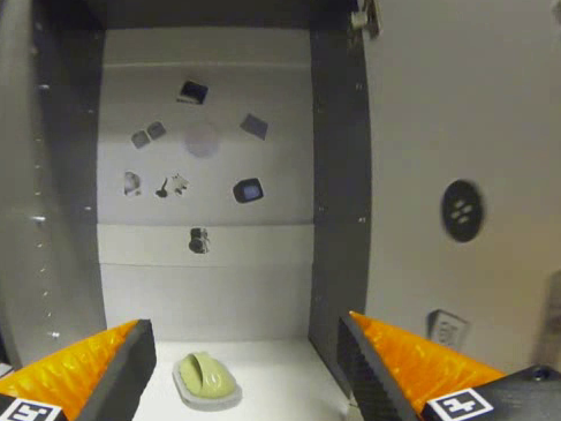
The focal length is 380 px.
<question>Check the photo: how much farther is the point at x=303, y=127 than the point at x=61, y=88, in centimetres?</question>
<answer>19.6 cm</answer>
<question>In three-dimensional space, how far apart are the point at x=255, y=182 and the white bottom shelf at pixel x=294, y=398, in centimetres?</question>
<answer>37.8 cm</answer>
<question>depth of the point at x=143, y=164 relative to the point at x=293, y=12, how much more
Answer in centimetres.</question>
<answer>10.1 cm</answer>
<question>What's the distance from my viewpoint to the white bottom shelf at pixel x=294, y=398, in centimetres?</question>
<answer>46.0 cm</answer>
